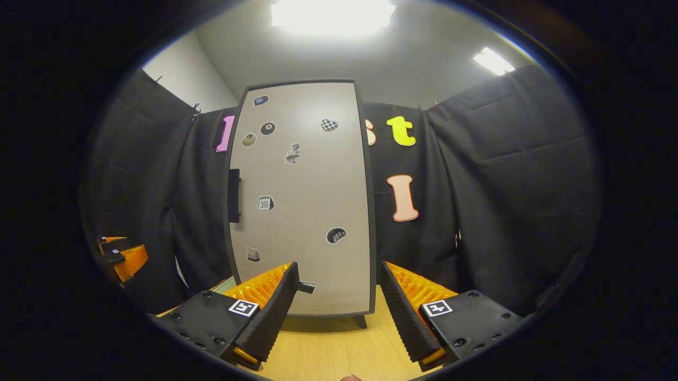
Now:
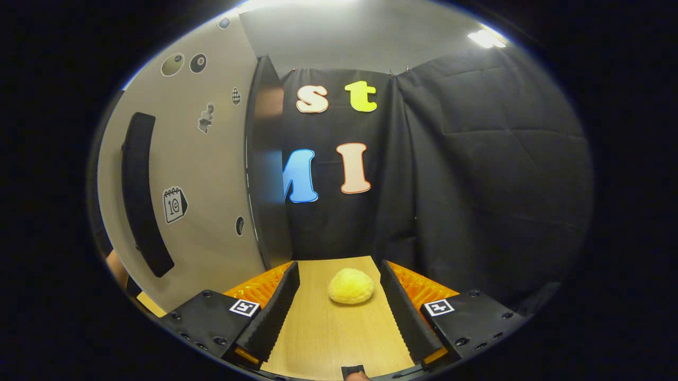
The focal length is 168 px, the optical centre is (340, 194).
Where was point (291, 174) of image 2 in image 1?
hidden
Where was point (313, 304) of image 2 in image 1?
hidden
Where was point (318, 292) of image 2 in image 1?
hidden
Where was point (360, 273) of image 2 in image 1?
hidden
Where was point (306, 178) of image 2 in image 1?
hidden
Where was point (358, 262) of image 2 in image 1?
hidden
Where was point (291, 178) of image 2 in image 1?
hidden
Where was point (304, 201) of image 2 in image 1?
hidden
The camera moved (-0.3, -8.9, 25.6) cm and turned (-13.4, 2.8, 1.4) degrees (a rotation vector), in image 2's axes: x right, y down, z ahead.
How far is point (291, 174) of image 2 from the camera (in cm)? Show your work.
Match in image 1: hidden, so can't triangulate
Estimated depth ≈ 76.8 cm
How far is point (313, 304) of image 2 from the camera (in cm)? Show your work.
Match in image 1: hidden, so can't triangulate
Estimated depth ≈ 43.8 cm
